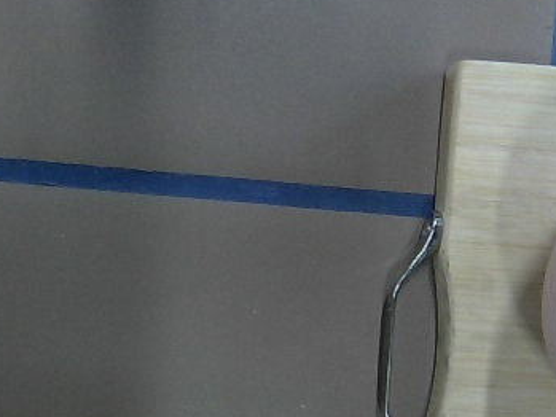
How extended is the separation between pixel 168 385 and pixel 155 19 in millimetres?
152

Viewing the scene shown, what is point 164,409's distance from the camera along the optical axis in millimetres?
304

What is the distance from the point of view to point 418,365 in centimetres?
31.4

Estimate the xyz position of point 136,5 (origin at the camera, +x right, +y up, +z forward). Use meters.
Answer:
(-0.058, 0.084, 0.303)

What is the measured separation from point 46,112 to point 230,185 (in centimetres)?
8.1

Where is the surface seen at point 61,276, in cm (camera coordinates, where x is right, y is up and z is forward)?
(-9.0, -2.8, 30.0)

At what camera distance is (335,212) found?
31.1cm

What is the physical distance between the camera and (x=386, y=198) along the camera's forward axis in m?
0.313

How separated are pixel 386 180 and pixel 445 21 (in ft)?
0.234

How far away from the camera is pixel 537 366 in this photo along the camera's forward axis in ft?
0.999

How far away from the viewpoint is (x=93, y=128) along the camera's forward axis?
0.988 feet

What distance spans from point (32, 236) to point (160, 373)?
0.255 ft

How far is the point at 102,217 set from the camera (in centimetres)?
30.1

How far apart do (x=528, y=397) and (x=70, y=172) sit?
20.8cm

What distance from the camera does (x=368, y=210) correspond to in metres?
0.313

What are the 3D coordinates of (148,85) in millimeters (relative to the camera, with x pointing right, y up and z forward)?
(-53, 51, 303)

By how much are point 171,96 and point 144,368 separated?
0.374 ft

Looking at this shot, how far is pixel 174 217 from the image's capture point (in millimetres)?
304
